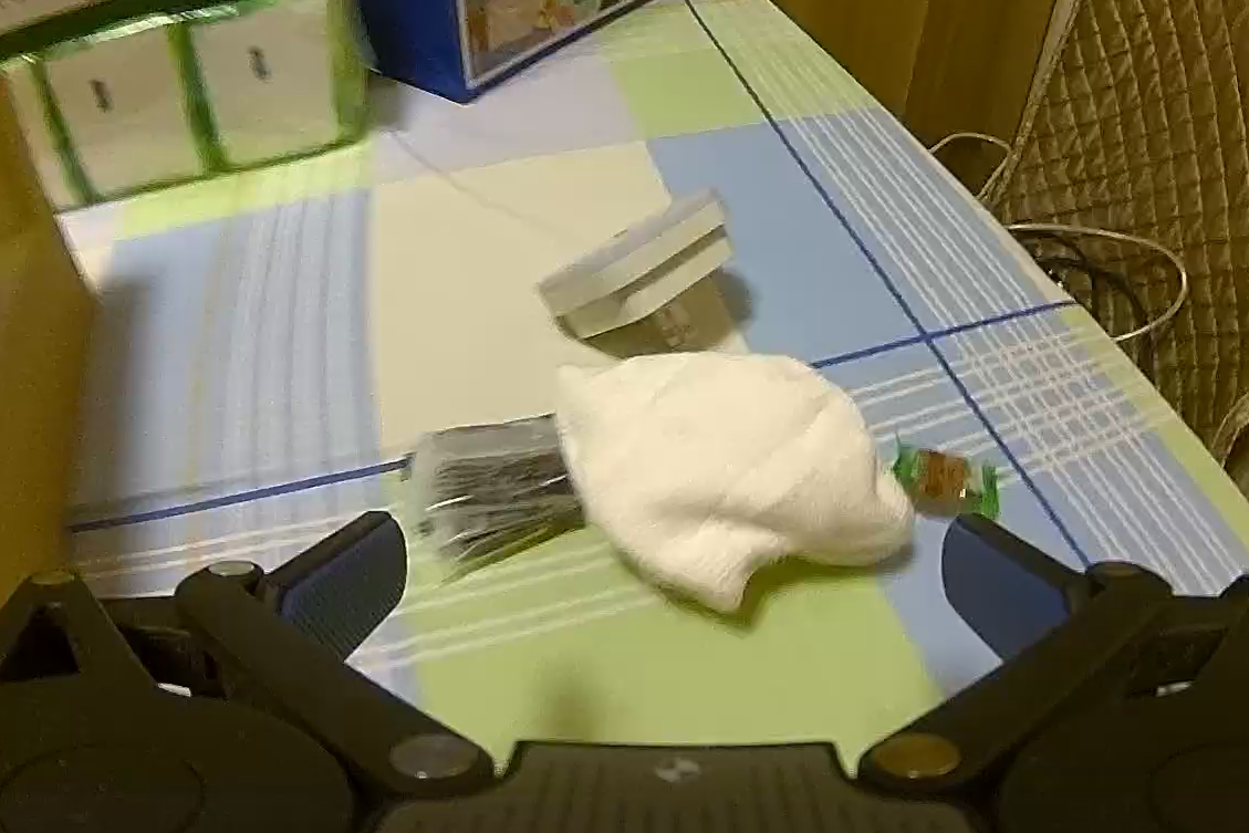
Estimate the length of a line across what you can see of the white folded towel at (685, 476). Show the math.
Real span ≈ 8.7 cm
Opposite edges: (583, 511), (863, 417)
Apparent span = √((863 - 583)² + (511 - 417)²) = 295 px
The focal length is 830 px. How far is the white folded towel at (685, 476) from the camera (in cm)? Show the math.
Distance = focal length · real span / apparent span = 830 · 8.7 / 295 = 24.5 cm
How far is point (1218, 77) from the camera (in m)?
0.616
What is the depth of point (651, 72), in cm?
49.4
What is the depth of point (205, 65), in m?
0.359
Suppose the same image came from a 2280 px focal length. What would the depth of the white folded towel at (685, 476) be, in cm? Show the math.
Distance = focal length · real span / apparent span = 2280 · 8.7 / 295 = 67.2 cm
